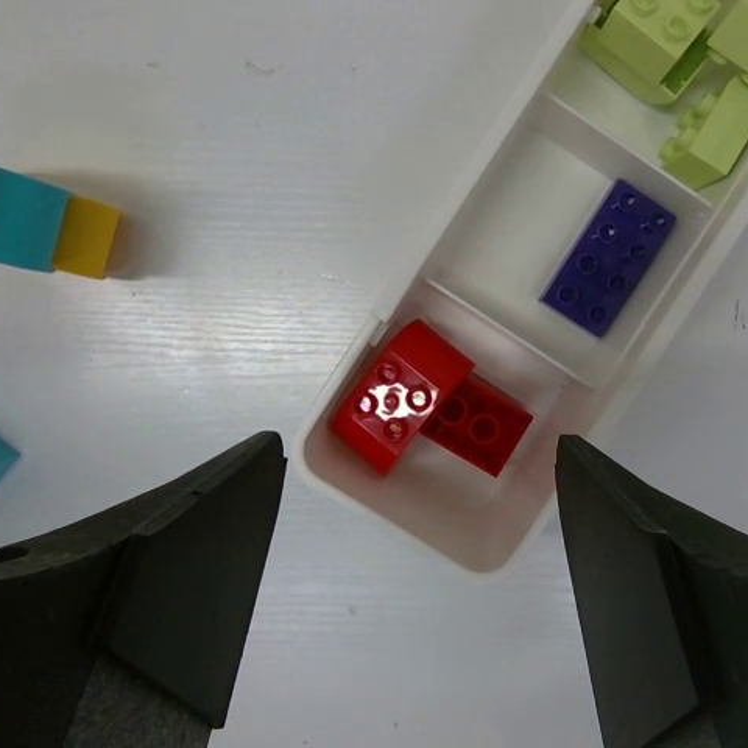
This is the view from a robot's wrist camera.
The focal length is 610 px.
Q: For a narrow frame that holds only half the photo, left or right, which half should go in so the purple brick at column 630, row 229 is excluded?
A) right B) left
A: B
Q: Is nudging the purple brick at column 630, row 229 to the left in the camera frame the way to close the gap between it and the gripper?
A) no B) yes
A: B
